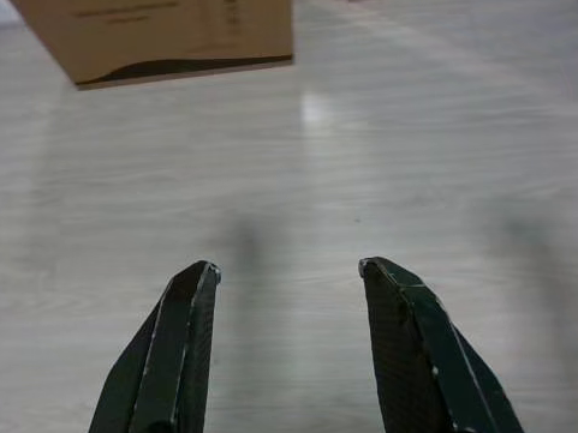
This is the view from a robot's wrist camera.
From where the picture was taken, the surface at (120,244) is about 79.8 centimeters away.
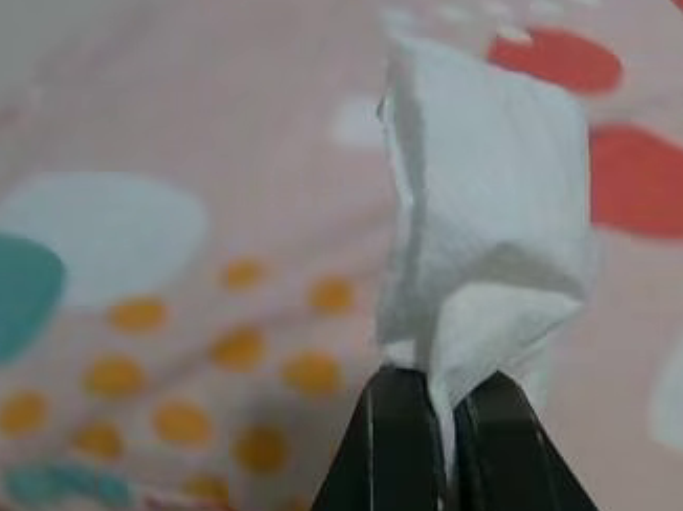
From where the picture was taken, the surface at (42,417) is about 24.2 centimeters away.
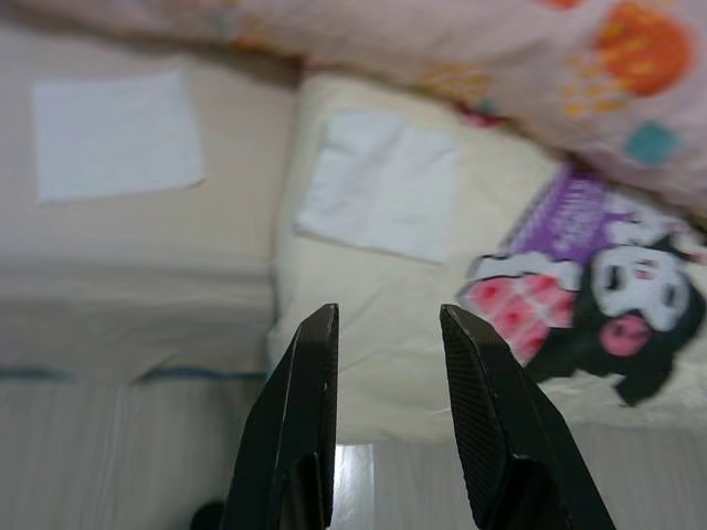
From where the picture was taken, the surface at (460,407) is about 9.3 centimeters away.
